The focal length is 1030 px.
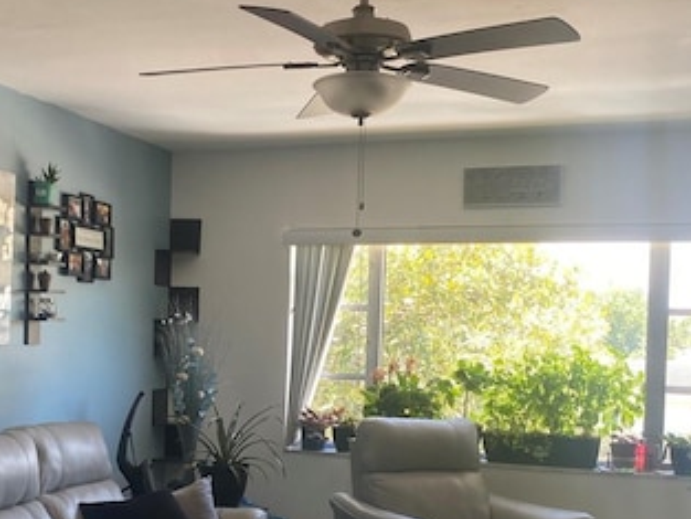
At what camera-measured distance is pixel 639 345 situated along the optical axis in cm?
546

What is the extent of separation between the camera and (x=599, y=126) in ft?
17.6

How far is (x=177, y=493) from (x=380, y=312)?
2063 mm

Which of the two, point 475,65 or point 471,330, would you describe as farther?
point 471,330

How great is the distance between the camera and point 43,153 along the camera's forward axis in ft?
15.8

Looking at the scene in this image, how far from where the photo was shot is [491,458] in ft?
18.0

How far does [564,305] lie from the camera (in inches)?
220

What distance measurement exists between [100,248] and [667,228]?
2.85 m

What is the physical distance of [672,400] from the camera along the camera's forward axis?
5.43 meters

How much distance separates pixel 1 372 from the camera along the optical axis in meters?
4.44

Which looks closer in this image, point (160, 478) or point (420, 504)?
point (420, 504)

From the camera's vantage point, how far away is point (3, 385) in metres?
4.45

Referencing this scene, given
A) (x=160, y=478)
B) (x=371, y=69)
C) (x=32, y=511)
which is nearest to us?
(x=371, y=69)

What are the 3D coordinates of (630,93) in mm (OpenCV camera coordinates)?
(1202, -695, 4619)

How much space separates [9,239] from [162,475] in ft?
6.49

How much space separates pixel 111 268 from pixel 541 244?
2283 mm

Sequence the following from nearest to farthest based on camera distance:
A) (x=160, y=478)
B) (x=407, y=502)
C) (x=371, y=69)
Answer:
(x=371, y=69), (x=407, y=502), (x=160, y=478)

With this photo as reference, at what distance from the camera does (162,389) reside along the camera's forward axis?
5.92 m

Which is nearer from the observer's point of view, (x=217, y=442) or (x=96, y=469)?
(x=96, y=469)

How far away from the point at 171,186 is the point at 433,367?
188 cm

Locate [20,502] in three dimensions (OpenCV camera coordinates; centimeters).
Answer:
(-123, 92, 374)

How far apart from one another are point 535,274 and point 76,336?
2.45 meters

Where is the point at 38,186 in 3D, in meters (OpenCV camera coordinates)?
(-1.41, -0.34, 4.66)
